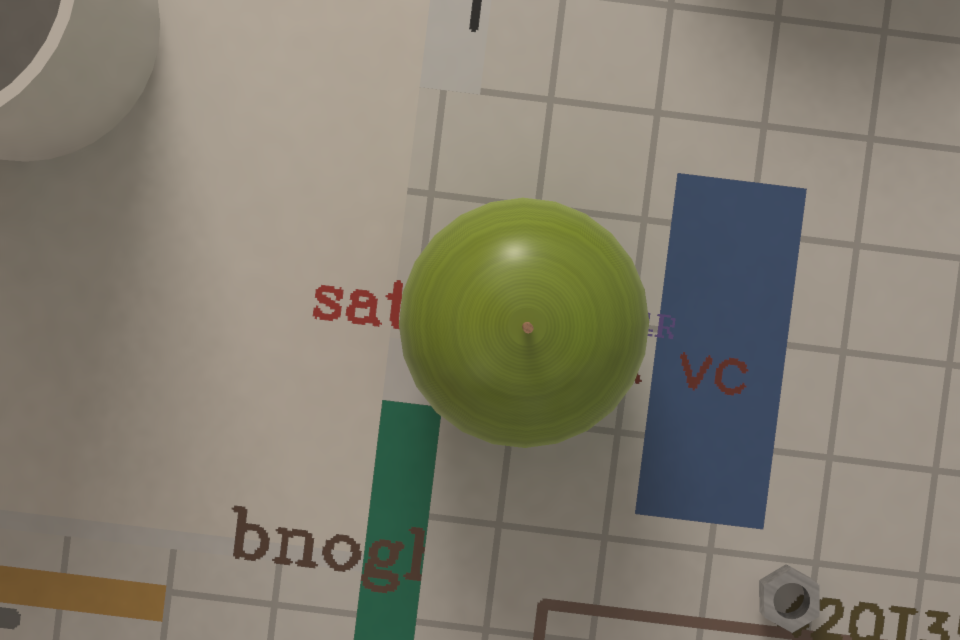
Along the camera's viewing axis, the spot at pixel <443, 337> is 41.5 centimetres out.
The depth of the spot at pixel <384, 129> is 46.9 centimetres.
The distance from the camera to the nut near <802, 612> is 46.8 centimetres.
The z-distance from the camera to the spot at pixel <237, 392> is 47.2 centimetres.
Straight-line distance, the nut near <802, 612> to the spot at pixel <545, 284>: 13.5 centimetres.
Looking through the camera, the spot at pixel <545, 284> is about 41.0 centimetres away.
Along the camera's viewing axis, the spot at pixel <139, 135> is 46.9 centimetres out.
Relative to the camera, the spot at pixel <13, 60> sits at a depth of 46.5 centimetres.
